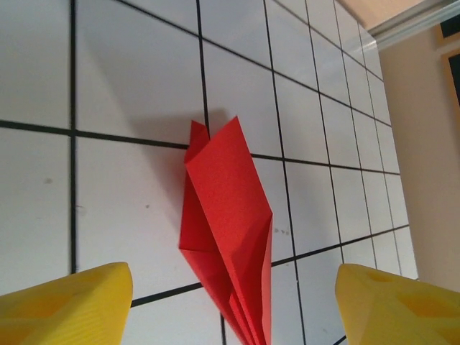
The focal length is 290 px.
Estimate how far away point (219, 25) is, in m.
0.26
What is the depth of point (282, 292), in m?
0.26
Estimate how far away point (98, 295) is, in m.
0.07
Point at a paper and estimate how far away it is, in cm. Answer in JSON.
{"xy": [226, 208], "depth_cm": 19.7}
